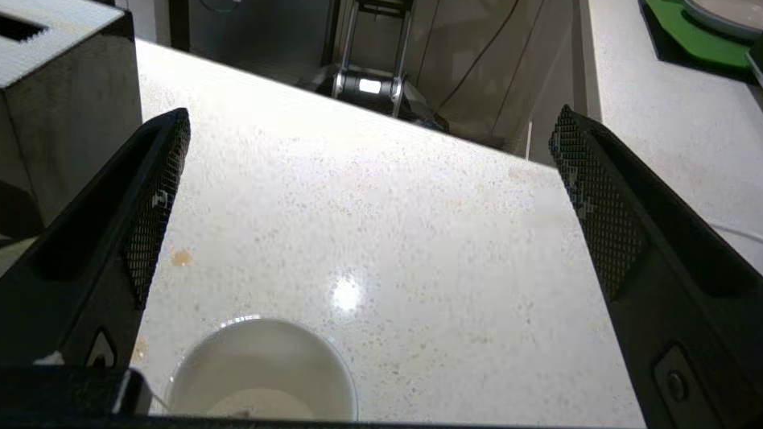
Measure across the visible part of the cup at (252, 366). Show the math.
True size: about 8.4 cm
Edges: (179, 363), (349, 372)
Size in pixels = sqrt((349 - 179)^2 + (372 - 363)^2) = 170 px
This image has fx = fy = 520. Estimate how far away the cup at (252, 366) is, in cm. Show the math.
Distance from the camera = focal length * true size / size in pixels = 520 * 8.4 / 170 = 25.7 cm
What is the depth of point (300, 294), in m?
0.404
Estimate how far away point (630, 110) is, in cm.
68.4
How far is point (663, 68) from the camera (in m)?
0.799
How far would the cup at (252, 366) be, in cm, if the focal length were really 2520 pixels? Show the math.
Distance from the camera = focal length * true size / size in pixels = 2520 * 8.4 / 170 = 124.5 cm
